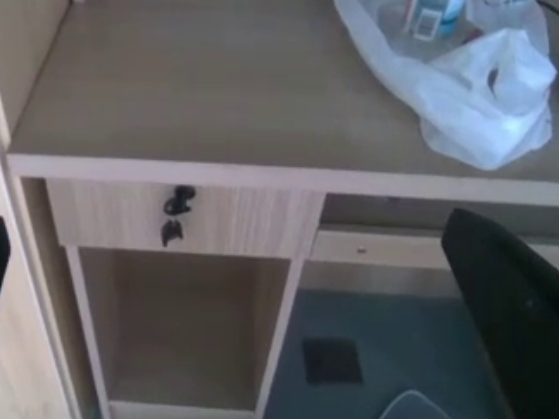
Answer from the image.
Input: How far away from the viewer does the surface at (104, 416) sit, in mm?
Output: Around 944 millimetres.
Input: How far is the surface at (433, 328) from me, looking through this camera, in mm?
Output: Roughly 1294 millimetres.
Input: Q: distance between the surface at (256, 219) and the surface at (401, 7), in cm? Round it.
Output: Just about 33 centimetres.
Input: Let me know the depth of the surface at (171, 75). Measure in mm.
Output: Estimated at 649 millimetres.
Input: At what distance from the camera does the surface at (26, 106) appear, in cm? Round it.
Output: Looks like 58 centimetres.
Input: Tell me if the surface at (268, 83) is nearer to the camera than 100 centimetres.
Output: yes
